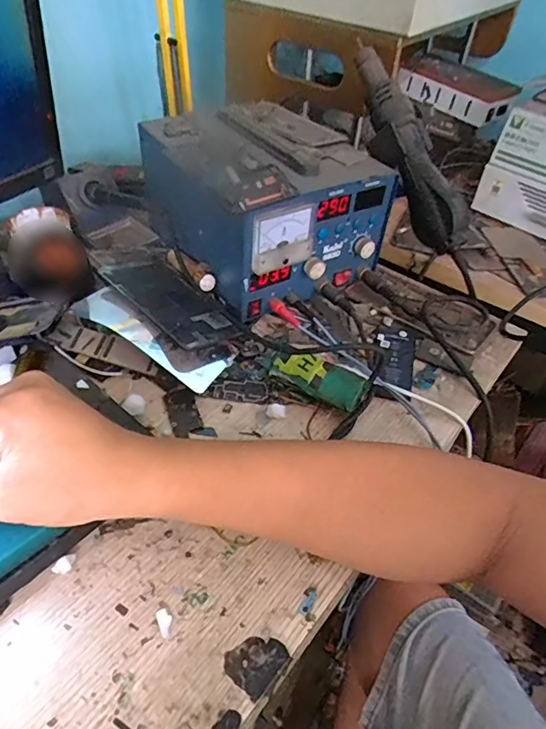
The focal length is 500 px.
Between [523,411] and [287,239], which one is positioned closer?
[287,239]

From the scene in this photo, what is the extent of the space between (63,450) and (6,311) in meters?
0.258

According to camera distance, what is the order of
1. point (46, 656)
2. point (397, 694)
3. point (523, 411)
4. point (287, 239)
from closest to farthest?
point (46, 656)
point (287, 239)
point (397, 694)
point (523, 411)

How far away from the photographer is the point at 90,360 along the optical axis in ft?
1.498

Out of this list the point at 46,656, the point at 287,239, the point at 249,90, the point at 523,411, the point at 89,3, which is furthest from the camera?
the point at 523,411

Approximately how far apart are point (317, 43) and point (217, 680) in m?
0.683

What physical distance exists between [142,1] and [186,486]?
748 millimetres

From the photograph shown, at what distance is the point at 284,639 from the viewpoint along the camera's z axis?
12.39 inches

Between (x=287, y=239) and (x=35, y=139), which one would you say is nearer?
(x=287, y=239)

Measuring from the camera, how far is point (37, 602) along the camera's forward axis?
0.323 m

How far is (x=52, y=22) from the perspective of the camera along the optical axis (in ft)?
2.153

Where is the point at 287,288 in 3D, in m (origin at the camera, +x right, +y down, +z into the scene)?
(0.015, -0.079, 0.518)

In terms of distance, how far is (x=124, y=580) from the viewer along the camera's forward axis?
13.19 inches

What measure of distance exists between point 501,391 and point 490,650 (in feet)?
1.578

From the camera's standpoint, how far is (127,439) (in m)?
0.301

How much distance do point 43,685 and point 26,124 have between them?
0.518 m

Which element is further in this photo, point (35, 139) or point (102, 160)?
point (102, 160)

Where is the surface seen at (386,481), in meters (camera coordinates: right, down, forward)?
(0.073, 0.075, 0.318)

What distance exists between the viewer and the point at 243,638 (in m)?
0.313

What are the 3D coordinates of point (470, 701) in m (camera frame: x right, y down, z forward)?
(0.192, 0.327, 0.482)

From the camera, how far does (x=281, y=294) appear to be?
0.510 metres

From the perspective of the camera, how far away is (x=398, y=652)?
543 mm

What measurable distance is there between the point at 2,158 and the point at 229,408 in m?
0.366
